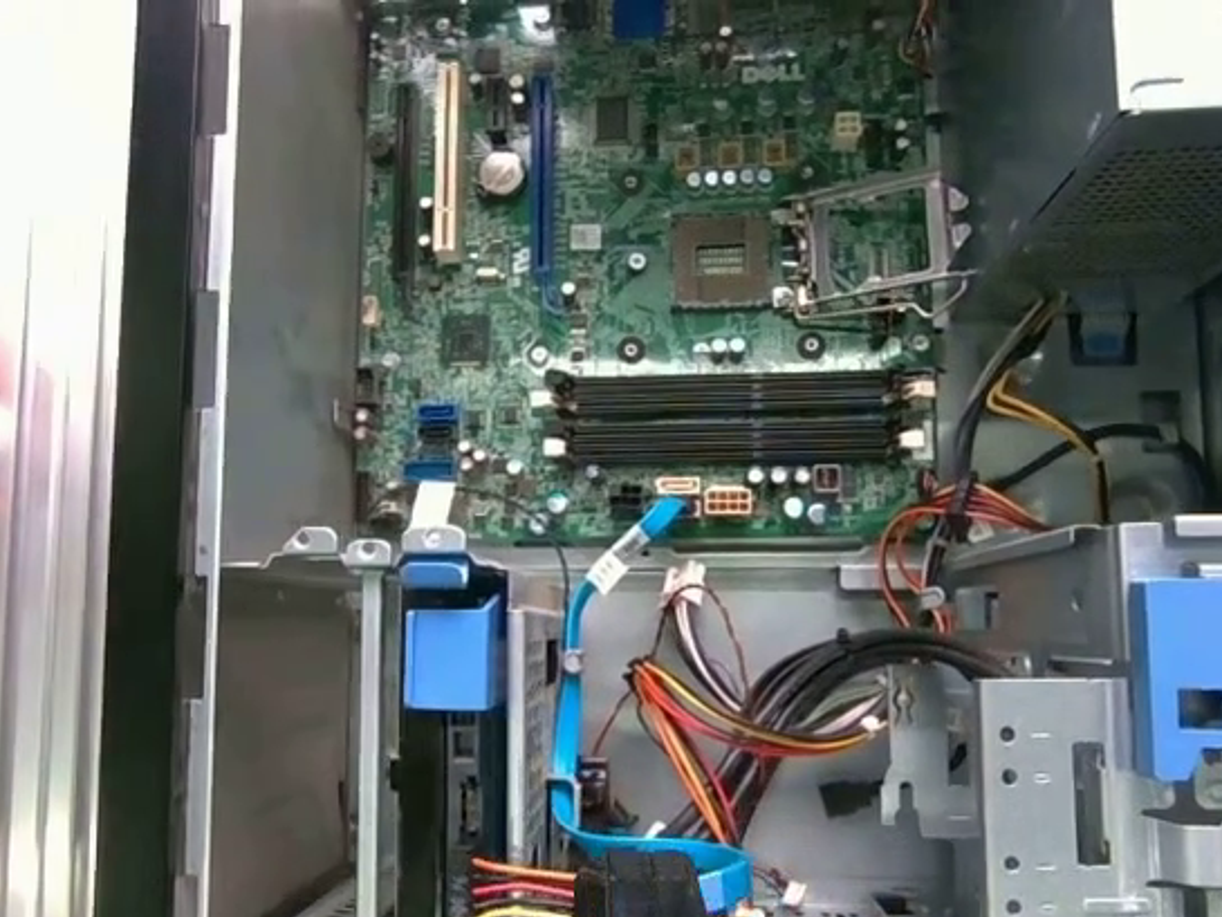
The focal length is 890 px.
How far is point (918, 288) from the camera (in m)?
0.350
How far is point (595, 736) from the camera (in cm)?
37.5
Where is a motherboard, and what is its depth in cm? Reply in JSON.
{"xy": [653, 263], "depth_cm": 38.1}
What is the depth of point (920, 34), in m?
0.373
